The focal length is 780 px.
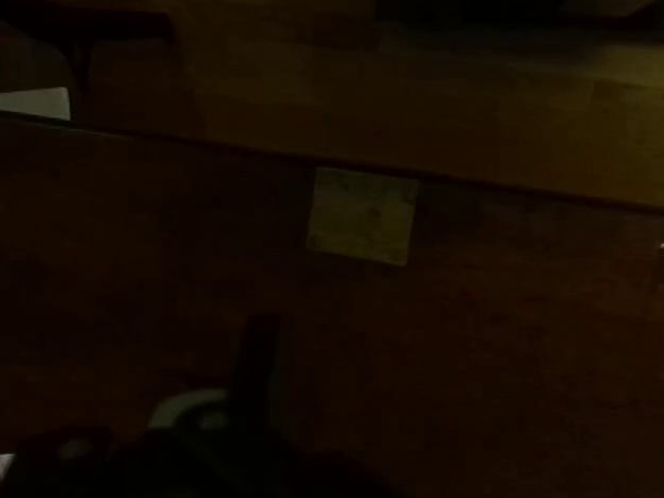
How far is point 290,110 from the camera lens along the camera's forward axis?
1266 millimetres

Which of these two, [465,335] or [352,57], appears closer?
[465,335]

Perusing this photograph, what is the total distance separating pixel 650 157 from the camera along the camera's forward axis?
3.824 ft

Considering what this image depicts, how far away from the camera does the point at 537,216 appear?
562mm

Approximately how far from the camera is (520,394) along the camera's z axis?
23.09 inches

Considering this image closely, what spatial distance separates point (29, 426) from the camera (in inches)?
26.73

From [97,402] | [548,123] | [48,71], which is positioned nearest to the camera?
[97,402]

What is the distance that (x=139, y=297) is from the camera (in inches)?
25.05

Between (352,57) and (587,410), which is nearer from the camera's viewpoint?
(587,410)

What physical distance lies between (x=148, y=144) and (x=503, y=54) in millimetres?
733

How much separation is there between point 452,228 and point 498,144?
2.205 feet

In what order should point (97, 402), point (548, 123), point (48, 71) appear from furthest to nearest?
1. point (548, 123)
2. point (48, 71)
3. point (97, 402)

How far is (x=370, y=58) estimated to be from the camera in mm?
1228

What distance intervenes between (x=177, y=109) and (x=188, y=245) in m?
0.734

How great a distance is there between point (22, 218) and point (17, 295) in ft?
0.217

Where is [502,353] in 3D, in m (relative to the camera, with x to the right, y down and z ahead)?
(0.129, 0.079, 0.584)

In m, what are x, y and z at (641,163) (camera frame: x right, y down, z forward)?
(0.472, -0.131, 1.170)

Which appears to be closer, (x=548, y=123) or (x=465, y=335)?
(x=465, y=335)

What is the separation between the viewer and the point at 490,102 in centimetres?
120.0

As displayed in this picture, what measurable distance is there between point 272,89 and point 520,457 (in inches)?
32.63

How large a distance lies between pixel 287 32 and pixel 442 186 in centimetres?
75.3

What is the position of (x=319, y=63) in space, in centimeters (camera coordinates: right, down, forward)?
(-1.9, -29.8, 124.4)

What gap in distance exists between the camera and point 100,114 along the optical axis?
52.35 inches
